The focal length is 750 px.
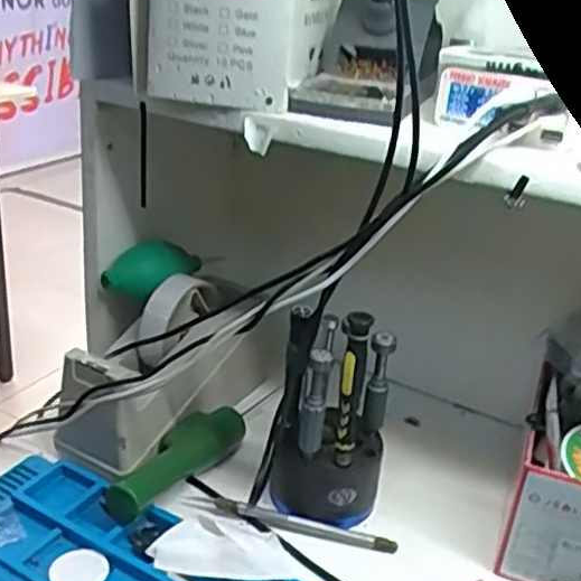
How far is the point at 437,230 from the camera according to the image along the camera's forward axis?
652 mm

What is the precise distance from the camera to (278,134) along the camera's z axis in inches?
18.92

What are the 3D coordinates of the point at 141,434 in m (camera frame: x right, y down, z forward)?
(-0.110, 0.107, 0.551)

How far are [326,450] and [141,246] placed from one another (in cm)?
23.1

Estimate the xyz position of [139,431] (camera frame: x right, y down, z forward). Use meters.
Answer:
(-0.112, 0.104, 0.548)

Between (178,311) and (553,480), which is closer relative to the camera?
(553,480)

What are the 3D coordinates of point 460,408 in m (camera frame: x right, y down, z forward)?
(0.157, 0.109, 0.703)

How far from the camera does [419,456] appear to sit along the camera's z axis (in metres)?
0.629

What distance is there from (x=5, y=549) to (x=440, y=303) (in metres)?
0.414

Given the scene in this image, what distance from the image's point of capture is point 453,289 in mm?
677

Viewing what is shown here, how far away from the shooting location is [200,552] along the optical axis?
488 mm

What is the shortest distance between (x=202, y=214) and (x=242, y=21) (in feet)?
0.709

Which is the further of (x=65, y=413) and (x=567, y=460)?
(x=65, y=413)

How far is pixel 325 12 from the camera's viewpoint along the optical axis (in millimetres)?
540

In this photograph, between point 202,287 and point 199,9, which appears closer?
point 199,9

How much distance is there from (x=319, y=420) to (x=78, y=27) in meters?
0.313

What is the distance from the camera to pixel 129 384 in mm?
516

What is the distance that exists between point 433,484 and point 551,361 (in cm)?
13.4

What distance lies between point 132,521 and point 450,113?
1.122 feet

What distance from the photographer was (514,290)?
0.655 metres

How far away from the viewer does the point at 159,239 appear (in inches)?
24.56

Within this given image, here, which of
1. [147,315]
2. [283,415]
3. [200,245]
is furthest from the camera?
[200,245]

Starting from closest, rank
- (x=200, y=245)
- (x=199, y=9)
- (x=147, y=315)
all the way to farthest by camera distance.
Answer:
(x=199, y=9) → (x=147, y=315) → (x=200, y=245)
